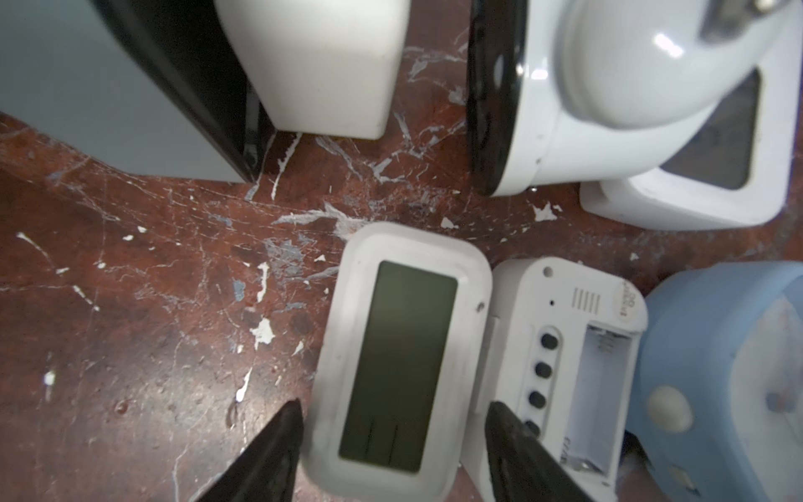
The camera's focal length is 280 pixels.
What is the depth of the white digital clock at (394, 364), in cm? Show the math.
Actual size ~ 5.4 cm
Edge pixels: (321, 350), (473, 381)
Apparent size = sqrt((473 - 321)**2 + (381 - 350)**2) = 155 px
Distance from the camera = focal length * actual size / apparent size = 280 * 5.4 / 155 = 9.8 cm
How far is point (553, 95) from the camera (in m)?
0.07
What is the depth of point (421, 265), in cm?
9.9
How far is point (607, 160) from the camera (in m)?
0.08
